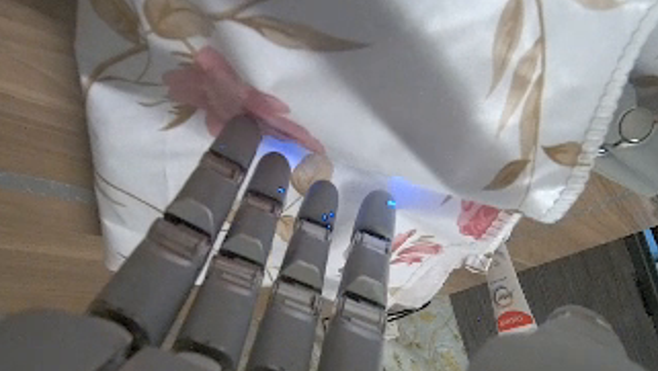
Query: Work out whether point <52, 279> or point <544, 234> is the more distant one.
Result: Point <544, 234>
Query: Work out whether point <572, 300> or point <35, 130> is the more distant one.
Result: Point <572, 300>
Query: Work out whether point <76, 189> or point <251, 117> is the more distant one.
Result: Point <76, 189>
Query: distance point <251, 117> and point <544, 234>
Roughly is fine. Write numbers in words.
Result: Fifty-five centimetres
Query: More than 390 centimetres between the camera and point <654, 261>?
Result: No
